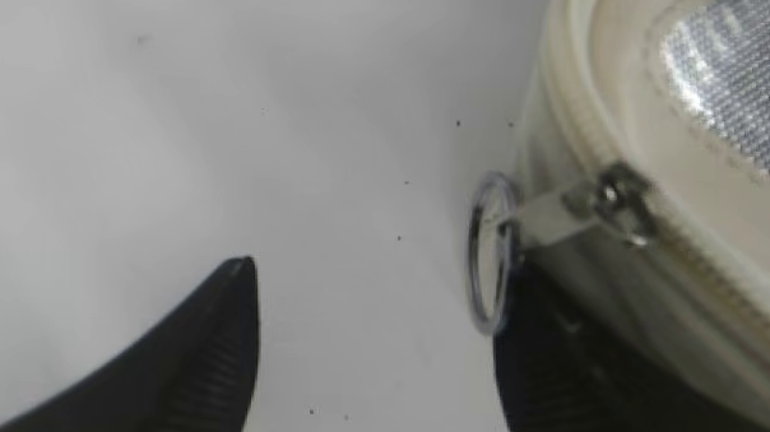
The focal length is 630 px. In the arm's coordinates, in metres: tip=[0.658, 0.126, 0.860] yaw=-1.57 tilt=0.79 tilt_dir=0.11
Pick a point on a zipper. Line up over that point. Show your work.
Zipper: pixel (682, 259)
Spot straight below the gripper: (402, 357)
Gap right in the picture ~ 0.044 m
Gap up in the picture ~ 0.002 m
Picture right, in the arm's axes = (cos(yaw), sin(yaw)) = (cos(-1.57), sin(-1.57)) = (0.001, -1.000)
Picture up, in the arm's axes = (-sin(yaw), cos(yaw)) = (1.000, 0.001)
Move = gap right * picture right + gap up * picture up = 0.044 * (0.001, -1.000) + 0.002 * (1.000, 0.001) = (0.002, -0.044) m
Target = tip + move = (0.658, 0.126) + (0.002, -0.044) = (0.660, 0.082) m
Distance to move = sqrt(0.002**2 + (-0.044)**2) = 0.044 m
Lined up before the move (within 0.02 m)? 0.044 >= 0.02, so no
